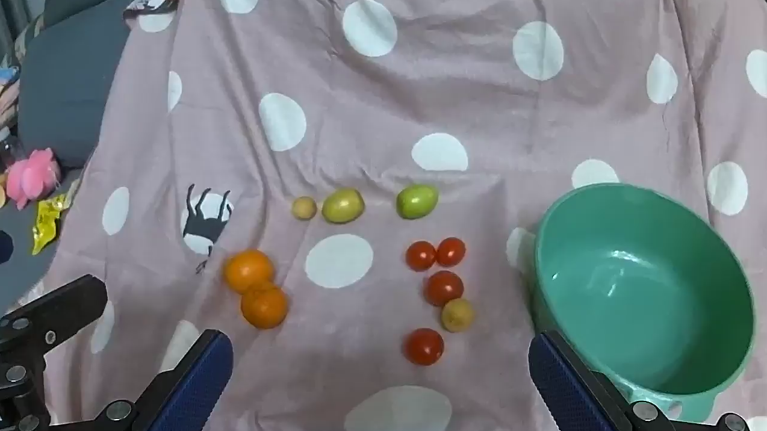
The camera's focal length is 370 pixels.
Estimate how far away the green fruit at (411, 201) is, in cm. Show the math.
Real span ≈ 4.3 cm
Endpoints: (396, 201), (437, 201)
Apparent span = 437 - 396 = 41 px
Depth = focal length × real span / apparent span = 370 × 4.3 / 41 = 38.8 cm
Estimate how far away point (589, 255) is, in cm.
31.6
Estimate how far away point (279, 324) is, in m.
0.311
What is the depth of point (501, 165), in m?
0.435
